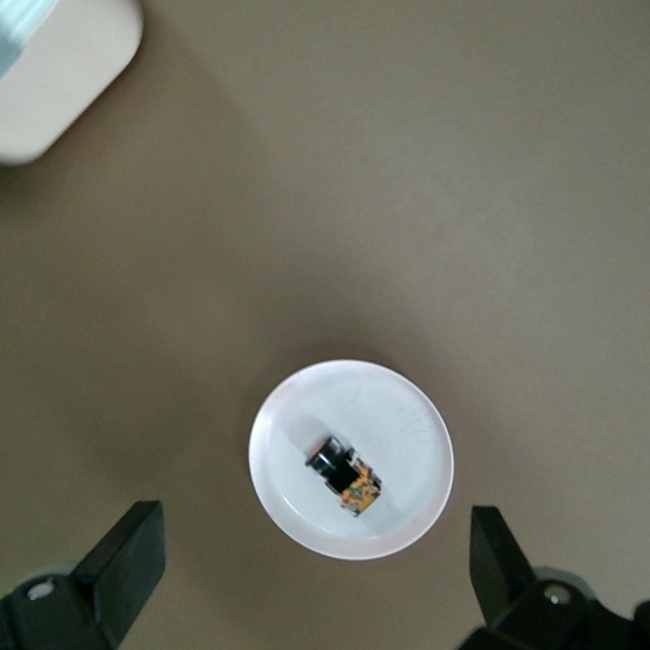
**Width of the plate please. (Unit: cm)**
About 18.5 cm.

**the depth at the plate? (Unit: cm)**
About 47.6 cm.

